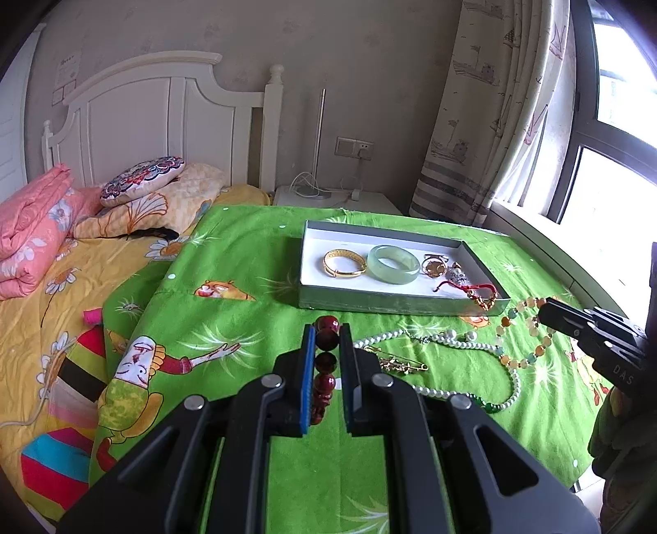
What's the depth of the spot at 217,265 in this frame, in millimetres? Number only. 318
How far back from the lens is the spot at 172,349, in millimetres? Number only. 199
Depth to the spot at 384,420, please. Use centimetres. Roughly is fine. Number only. 7
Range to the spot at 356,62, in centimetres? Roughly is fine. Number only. 83
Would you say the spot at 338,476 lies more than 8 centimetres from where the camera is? yes
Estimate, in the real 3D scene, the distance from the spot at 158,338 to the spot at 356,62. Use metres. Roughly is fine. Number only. 1.19
